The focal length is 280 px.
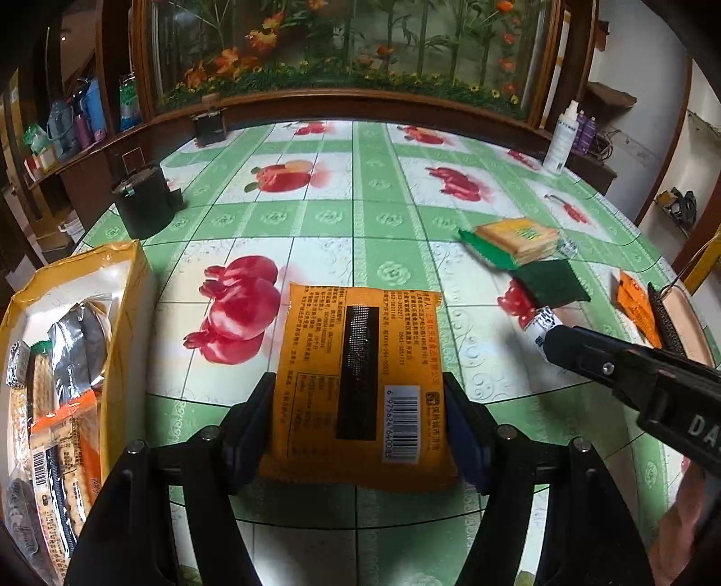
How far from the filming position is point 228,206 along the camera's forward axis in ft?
0.778

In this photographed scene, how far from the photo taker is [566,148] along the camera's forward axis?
14.50 inches

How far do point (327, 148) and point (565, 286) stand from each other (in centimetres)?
33.6

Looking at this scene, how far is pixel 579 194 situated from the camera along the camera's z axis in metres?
0.370

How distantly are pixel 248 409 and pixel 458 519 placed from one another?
107mm

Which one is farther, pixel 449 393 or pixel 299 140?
pixel 299 140

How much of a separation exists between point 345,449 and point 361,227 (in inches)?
6.93

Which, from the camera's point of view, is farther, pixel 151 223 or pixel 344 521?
pixel 151 223

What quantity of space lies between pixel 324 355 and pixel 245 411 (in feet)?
0.129

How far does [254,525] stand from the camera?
0.088 metres

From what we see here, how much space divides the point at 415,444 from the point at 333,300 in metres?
0.072

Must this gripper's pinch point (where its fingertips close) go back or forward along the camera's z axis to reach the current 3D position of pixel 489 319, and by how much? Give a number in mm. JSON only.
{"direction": "forward", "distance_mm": 40}

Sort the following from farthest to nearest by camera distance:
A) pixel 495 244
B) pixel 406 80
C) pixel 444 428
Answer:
pixel 406 80 > pixel 495 244 > pixel 444 428

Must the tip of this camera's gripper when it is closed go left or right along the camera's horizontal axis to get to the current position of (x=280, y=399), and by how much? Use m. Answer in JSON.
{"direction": "left", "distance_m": 0.030}

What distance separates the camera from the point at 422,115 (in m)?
0.927

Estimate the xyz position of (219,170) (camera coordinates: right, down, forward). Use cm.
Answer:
(-17.8, -17.1, 29.3)

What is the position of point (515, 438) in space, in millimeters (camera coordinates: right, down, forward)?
(48, 42, 68)

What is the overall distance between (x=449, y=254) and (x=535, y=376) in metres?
0.114

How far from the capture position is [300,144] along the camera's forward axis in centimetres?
35.2

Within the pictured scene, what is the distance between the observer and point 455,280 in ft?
0.626

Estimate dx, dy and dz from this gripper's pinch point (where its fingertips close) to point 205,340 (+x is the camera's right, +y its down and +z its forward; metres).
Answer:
(-0.091, -0.013, 0.017)

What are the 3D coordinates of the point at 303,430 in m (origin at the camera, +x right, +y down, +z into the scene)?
(-0.020, 0.047, 0.093)

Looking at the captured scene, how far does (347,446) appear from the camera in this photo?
0.295ft

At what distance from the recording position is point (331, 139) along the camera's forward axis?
370 mm

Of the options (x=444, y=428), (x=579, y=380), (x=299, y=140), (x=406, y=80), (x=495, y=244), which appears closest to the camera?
(x=444, y=428)

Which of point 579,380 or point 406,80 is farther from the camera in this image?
point 406,80

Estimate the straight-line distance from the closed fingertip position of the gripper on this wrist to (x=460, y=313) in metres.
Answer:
0.083
